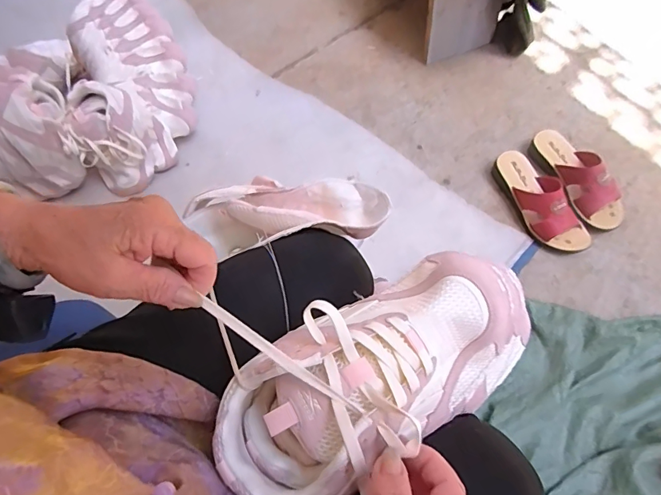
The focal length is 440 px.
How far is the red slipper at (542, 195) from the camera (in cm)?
82.5
